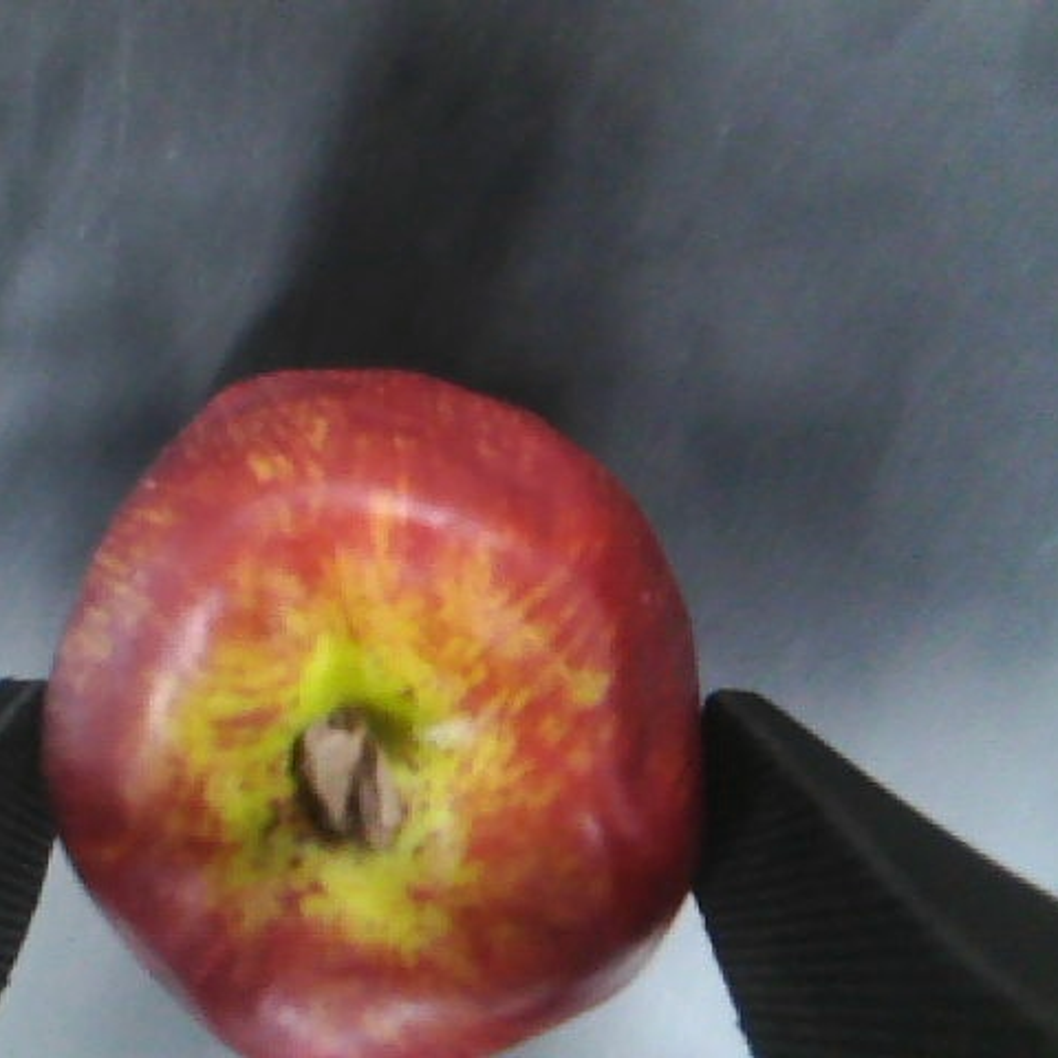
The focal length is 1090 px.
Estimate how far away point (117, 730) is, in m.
0.09
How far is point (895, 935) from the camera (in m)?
0.08
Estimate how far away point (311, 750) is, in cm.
9.0
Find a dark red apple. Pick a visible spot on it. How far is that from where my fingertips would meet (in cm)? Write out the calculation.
Where the fingertips would meet: at (391, 763), depth ≈ 12.0 cm
Dark red apple: at (371, 706), depth ≈ 9.1 cm
Ahead = object depth - fingertip depth = 9.1 - 12.0 = -2.9 cm
Right of the fingertips ≈ -0.2 cm
Down from the fingertips ≈ -1.2 cm
Straight-line distance = √(ahead² + right² + down²) = √((-2.9)² + (-0.2)² + (-1.2)²) = 3.1 cm
